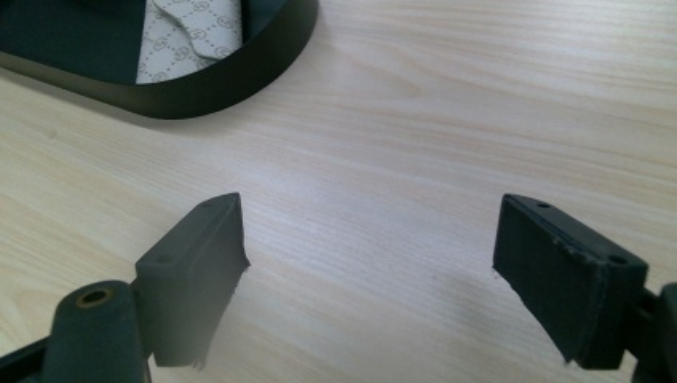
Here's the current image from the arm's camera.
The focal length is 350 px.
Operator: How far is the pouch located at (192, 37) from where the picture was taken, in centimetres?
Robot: 18.2 centimetres
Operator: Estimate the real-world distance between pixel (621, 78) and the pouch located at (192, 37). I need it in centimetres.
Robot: 21.1 centimetres
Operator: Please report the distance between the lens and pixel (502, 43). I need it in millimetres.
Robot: 180 millimetres
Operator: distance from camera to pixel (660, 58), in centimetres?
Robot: 16.0 centimetres
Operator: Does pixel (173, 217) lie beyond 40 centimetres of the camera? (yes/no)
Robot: no
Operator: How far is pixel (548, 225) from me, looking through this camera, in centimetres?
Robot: 7.8 centimetres
